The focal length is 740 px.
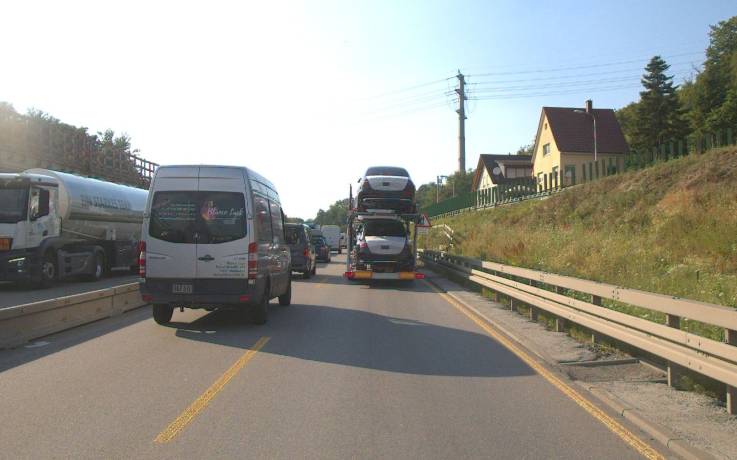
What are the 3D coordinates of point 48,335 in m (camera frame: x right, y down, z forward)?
(-4.77, 1.50, 11.20)

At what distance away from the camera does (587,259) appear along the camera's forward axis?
22342 millimetres

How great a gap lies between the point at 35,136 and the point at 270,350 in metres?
28.3

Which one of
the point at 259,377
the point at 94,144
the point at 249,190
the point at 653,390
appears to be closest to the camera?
the point at 653,390

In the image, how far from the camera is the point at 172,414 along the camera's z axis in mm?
6471

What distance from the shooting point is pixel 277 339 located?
11.3 m

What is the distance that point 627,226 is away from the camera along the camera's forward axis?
3212 centimetres

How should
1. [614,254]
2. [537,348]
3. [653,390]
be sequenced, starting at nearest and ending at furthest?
[653,390], [537,348], [614,254]

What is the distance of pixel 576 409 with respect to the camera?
22.4ft

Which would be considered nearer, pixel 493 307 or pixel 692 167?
pixel 493 307

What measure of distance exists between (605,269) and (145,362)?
1541 centimetres

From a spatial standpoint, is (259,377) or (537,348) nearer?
(259,377)

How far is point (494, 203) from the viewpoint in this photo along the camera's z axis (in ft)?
193

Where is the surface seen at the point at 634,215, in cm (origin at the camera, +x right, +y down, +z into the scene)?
(1129, -61, 3130)

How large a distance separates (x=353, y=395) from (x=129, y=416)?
2095mm

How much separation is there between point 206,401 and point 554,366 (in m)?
4.31

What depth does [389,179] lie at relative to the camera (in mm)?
22910

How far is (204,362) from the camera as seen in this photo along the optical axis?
919 cm

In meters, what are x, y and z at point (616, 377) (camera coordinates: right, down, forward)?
(2.95, 1.68, 8.80)

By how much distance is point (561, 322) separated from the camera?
12.4 meters

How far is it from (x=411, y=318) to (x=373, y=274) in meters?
8.60

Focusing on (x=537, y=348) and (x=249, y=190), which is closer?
(x=537, y=348)

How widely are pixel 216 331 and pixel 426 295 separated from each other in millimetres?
9014
